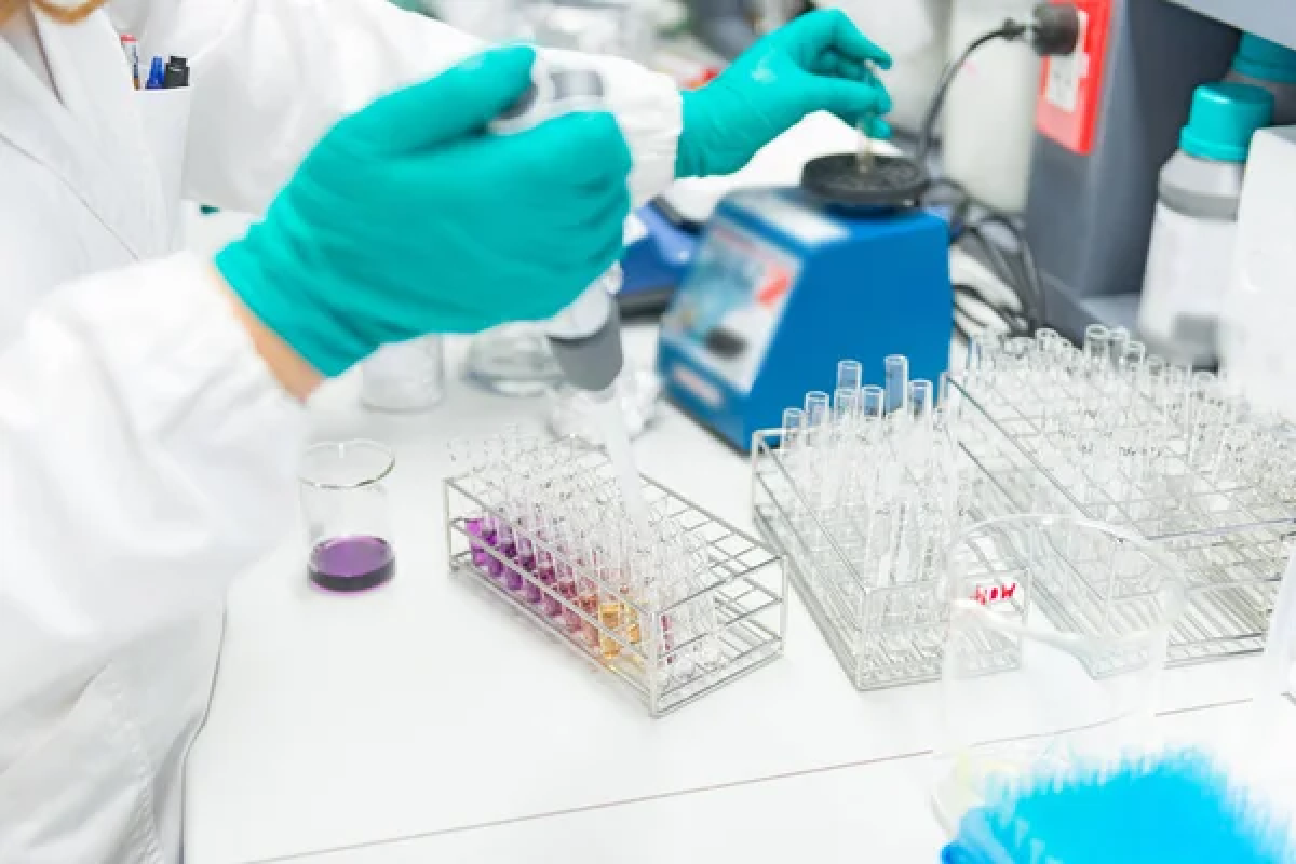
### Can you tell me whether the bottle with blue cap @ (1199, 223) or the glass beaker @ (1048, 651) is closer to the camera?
The glass beaker.

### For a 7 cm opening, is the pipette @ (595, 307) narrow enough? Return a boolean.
True

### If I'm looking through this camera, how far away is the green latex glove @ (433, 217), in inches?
33.1 in.

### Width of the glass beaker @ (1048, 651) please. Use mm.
106 mm.

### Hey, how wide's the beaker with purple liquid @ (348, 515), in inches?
1.7 in.

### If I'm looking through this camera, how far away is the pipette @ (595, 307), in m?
0.963 m.

